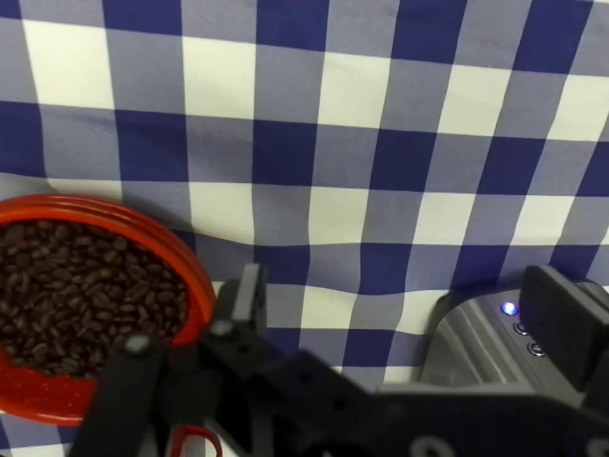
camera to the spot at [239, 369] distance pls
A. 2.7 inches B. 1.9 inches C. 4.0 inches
C. 4.0 inches
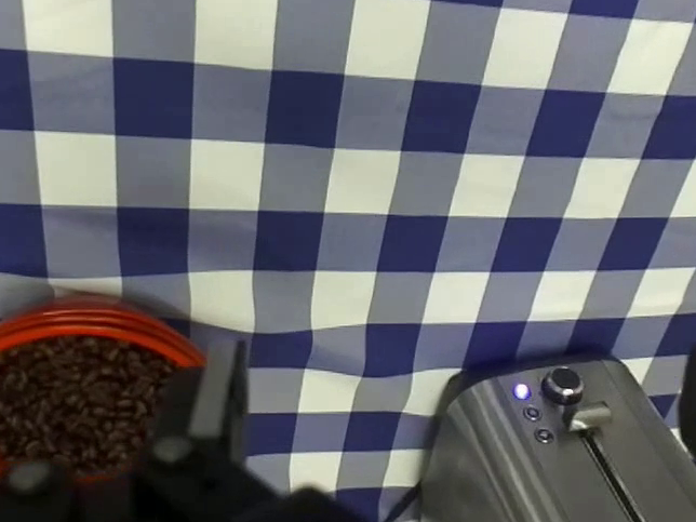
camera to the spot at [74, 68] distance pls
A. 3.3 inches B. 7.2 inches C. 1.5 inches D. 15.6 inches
D. 15.6 inches
